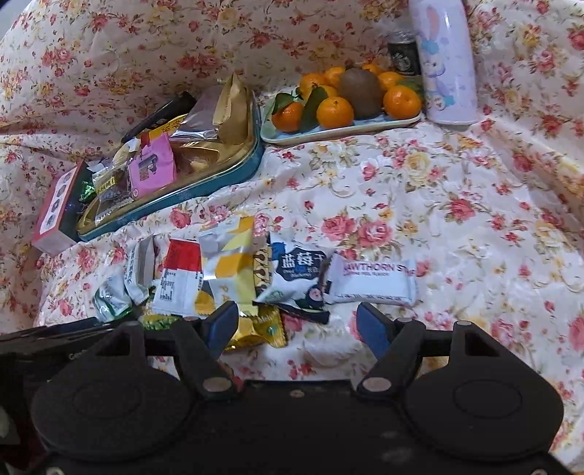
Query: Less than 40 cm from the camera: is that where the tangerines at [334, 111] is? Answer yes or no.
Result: Yes.
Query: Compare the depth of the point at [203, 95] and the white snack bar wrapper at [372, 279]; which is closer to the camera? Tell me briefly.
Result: The white snack bar wrapper at [372, 279] is nearer the lens.
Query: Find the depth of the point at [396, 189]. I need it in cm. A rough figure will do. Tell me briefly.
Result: 23 cm from the camera.
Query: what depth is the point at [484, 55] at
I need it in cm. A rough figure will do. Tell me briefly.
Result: It's roughly 21 cm from the lens.
